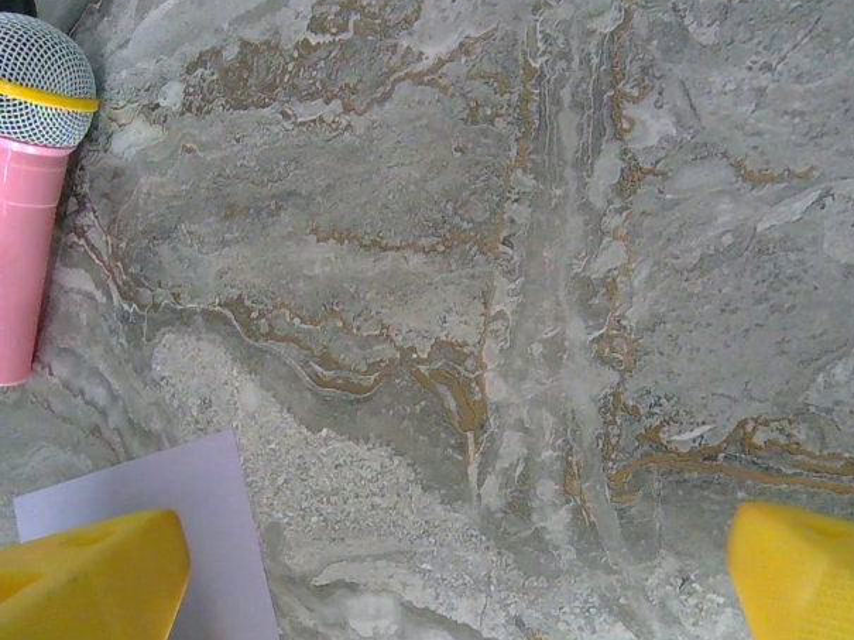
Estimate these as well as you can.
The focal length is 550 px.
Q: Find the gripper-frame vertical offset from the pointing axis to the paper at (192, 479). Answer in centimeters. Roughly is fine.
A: 9 down
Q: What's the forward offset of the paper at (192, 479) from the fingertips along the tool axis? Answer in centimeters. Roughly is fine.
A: 11
